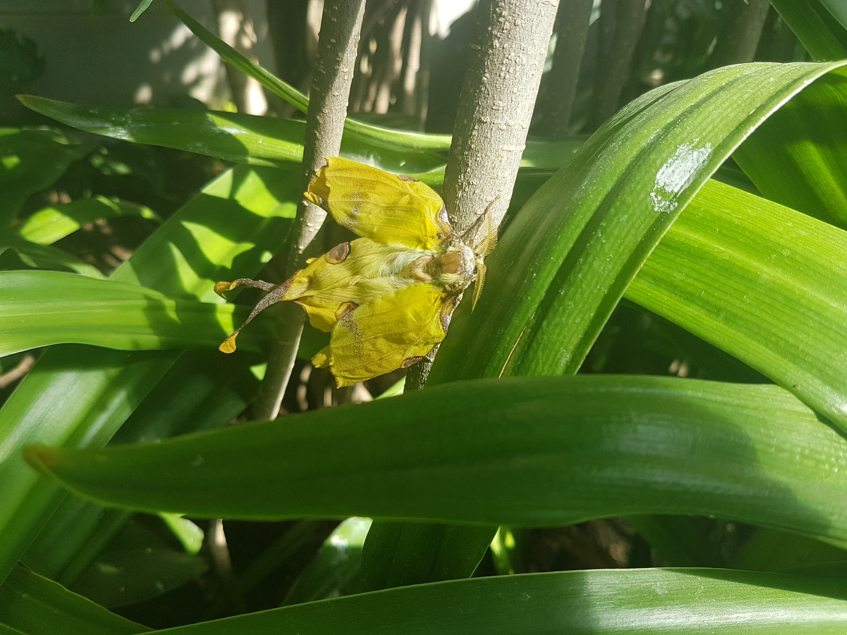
- Which one is more distant from the lens: the spot at <49, 413> or the glossy green leaf at <264, 137>?
- The glossy green leaf at <264, 137> is deeper.
- Give me the depth of the spot at <753, 486>.
- I'd estimate 0.111 m.
- How far away does the spot at <763, 462> sit from the point where this was shot?
- Maybe 0.115 m.
- How far away does the spot at <158, 534> sit from the point where this was shot?
- Roughly 0.263 m from the viewpoint.
